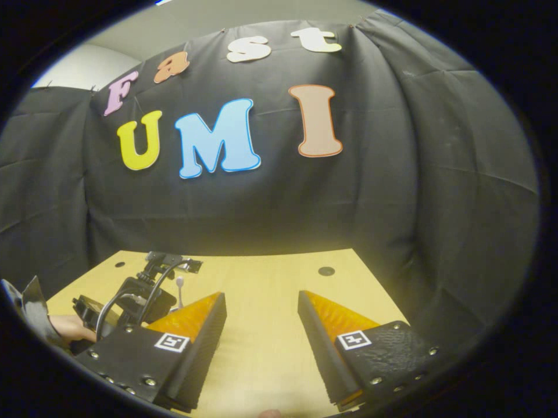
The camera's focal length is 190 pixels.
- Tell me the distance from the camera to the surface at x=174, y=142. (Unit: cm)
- I'd say 67.0 centimeters.
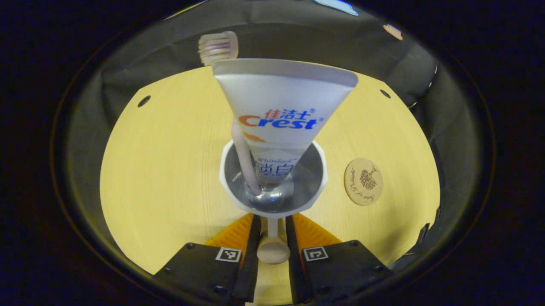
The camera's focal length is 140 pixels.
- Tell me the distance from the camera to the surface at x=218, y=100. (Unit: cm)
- I'd say 27.6 centimeters.
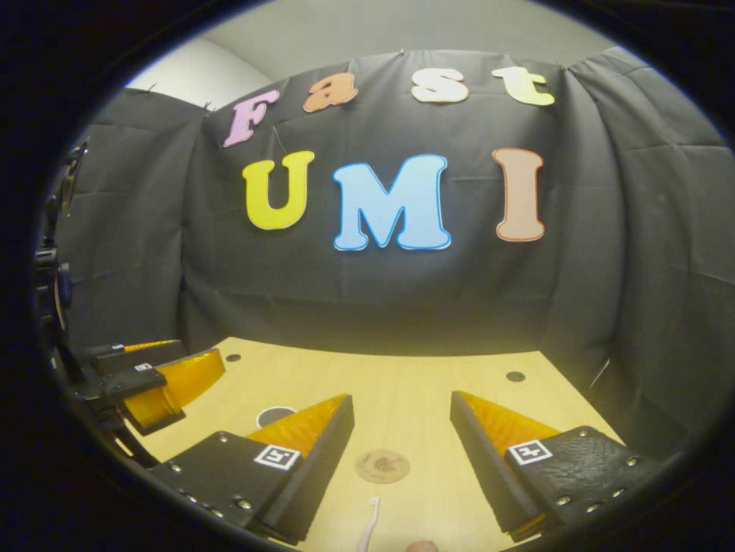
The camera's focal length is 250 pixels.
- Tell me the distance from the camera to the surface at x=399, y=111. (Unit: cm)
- I'd say 65.0 centimeters.
